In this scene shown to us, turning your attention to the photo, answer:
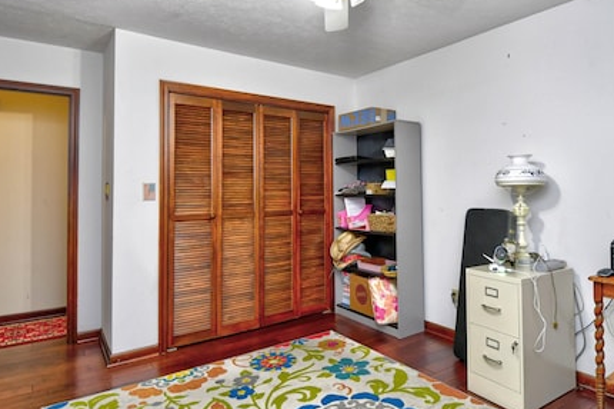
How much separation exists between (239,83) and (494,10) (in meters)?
2.21

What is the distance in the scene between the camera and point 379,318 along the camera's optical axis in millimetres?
3606

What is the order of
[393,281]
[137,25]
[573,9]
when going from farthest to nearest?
[393,281], [137,25], [573,9]

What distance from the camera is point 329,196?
424cm

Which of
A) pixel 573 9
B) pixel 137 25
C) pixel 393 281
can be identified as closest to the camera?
pixel 573 9

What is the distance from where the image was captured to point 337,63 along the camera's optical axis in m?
3.89

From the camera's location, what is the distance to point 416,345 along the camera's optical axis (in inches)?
130

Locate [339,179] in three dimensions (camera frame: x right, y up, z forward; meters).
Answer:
(0.35, 0.27, 4.27)

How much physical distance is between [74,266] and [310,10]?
2856mm

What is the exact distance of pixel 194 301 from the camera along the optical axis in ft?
11.8

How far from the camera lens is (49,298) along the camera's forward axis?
460cm

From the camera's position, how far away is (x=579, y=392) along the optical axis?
8.04ft

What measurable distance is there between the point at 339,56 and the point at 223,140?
128cm

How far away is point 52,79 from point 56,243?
68.5 inches

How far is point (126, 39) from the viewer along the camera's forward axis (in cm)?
324

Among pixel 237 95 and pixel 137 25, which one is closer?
pixel 137 25

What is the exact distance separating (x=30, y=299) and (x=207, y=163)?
7.87 ft

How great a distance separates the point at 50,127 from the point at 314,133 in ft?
8.81

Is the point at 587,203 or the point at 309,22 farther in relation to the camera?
the point at 309,22

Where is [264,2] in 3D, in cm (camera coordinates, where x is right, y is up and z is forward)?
(-26, 129, 260)

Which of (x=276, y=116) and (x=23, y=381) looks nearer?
(x=23, y=381)

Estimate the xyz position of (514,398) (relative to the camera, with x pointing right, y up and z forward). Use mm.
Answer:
(1164, -1073, 2268)

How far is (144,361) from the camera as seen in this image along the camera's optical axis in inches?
132
